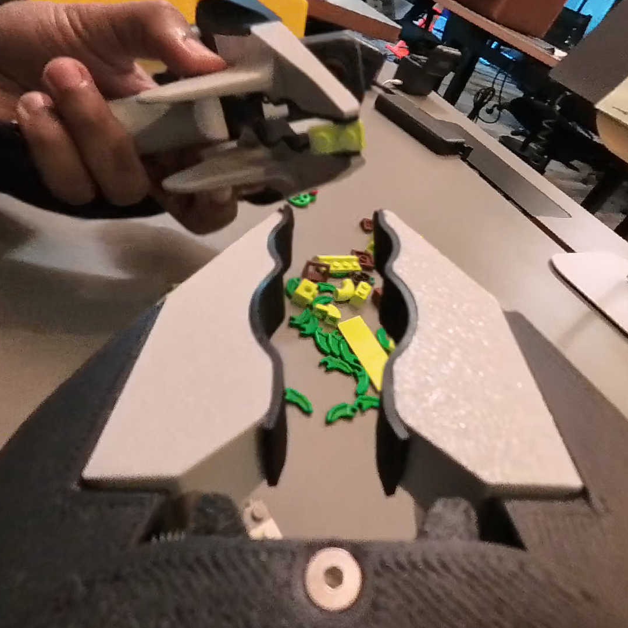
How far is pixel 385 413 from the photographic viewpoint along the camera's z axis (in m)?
0.076

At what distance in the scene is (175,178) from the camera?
168mm

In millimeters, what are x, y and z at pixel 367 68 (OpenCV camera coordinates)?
(78, -358, 635)

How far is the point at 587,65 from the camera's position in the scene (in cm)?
41.4

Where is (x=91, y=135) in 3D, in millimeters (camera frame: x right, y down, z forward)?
(-87, -71, 179)

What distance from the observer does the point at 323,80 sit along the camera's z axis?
0.435 ft

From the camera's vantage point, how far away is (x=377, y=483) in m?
0.222

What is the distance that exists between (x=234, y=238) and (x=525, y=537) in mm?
274

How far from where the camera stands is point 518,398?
7.6 centimetres

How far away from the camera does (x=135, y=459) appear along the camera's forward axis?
0.070 m

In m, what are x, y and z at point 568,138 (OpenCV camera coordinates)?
(1.077, -0.746, 1.846)

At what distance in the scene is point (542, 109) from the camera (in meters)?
1.868

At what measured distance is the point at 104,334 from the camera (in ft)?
0.741
